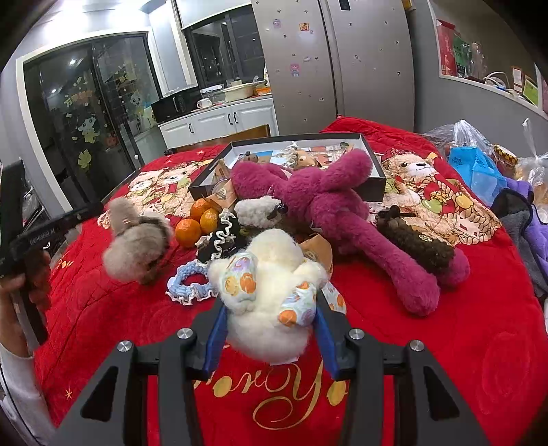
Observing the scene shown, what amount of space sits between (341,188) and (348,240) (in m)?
0.048

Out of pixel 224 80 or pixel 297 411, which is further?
pixel 224 80

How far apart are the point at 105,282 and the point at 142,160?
2087 millimetres

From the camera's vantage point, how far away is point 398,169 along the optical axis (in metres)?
0.322

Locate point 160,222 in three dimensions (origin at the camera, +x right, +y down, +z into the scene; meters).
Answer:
(-0.120, -0.016, 0.210)

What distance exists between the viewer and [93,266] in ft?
0.958

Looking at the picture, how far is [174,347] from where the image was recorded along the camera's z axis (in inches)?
2.59

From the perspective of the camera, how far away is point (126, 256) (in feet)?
0.577

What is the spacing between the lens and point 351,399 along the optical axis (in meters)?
0.049

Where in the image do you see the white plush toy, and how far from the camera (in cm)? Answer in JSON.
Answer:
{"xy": [267, 292], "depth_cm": 10.8}

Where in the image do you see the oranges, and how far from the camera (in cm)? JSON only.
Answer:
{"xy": [188, 233], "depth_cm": 26.7}

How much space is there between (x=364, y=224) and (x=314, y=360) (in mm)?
124

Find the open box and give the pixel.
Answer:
(295, 143)

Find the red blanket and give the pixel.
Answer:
[462,343]

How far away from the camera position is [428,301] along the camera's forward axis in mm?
131

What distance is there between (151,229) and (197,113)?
191.9 cm

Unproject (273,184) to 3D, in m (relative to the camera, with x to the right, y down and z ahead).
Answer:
(0.004, -0.059, 0.232)

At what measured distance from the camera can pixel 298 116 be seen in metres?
1.156

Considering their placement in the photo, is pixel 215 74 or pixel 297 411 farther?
pixel 215 74

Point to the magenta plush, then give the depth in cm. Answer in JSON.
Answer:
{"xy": [336, 212], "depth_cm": 18.0}

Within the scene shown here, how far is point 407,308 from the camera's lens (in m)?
0.147
